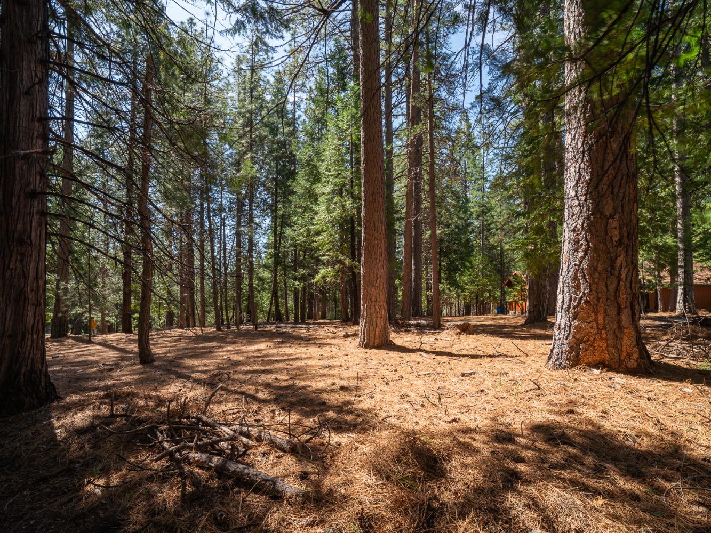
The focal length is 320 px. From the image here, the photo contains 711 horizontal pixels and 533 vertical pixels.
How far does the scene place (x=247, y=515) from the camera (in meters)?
1.81

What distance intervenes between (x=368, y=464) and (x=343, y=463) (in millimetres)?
182

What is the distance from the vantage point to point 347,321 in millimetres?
16312

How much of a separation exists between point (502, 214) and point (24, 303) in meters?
26.2

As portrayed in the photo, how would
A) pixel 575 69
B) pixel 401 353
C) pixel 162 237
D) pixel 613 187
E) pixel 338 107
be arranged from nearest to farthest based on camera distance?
pixel 575 69 → pixel 613 187 → pixel 162 237 → pixel 401 353 → pixel 338 107

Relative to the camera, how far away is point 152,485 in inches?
80.2

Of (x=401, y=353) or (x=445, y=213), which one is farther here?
(x=445, y=213)

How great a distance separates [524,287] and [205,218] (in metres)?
24.0

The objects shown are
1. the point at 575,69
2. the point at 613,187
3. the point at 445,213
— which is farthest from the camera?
the point at 445,213

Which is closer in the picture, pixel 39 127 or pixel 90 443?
pixel 90 443

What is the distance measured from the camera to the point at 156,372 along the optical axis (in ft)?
16.8

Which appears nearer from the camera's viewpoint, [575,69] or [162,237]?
[575,69]

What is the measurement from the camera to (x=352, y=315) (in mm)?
14662

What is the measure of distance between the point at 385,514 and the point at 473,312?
54486 millimetres

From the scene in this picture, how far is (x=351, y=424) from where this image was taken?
2974 mm

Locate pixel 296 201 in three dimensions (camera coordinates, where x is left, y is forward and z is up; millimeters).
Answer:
(3228, 17158, 3508)

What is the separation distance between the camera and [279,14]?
3.35 metres

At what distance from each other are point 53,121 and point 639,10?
6053 mm

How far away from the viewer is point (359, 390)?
396cm

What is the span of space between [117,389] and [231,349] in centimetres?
363

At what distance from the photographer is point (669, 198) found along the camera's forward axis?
8.24 m

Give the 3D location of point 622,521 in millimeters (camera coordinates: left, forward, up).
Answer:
(-1403, 1785, -1350)

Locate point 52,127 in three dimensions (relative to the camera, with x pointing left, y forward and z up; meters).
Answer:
(4.00, 4.01, 1.83)
